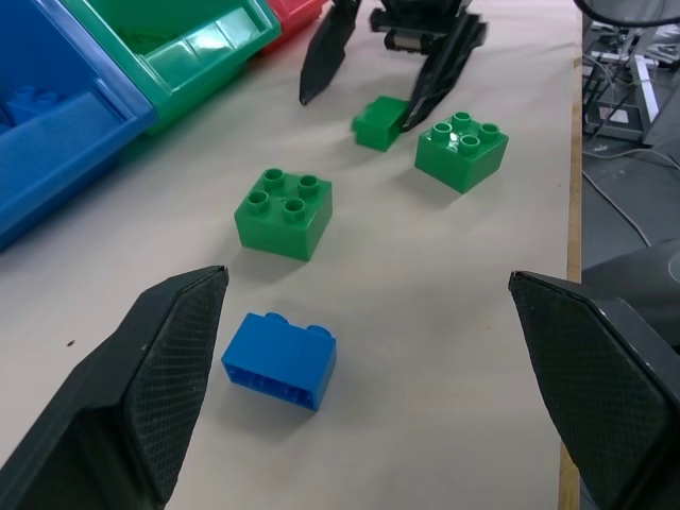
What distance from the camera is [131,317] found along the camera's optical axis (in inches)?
2.78

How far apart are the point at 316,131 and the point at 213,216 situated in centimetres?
8.4

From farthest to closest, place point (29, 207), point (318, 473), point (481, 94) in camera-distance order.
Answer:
1. point (481, 94)
2. point (29, 207)
3. point (318, 473)

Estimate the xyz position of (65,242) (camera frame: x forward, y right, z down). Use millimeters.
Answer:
(185, -122, -6)

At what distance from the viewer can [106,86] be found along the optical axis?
0.185 meters

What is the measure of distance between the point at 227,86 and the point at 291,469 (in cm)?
24.6

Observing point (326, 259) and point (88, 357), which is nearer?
point (88, 357)

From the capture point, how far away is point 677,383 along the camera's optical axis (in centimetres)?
5.9

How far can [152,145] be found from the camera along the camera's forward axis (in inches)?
9.33

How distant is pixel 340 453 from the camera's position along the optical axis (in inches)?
4.76

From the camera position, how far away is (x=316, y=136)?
23.9 cm

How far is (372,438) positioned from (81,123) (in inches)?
6.69

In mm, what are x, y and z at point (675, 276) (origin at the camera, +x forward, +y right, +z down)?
(338, 274, 17)

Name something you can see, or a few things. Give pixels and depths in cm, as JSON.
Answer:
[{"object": "blue block", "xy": [281, 360], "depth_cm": 12.8}]

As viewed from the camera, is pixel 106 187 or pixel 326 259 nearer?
pixel 326 259

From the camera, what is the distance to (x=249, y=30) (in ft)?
0.840

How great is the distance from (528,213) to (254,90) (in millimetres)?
189

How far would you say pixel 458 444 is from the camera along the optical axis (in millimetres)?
121
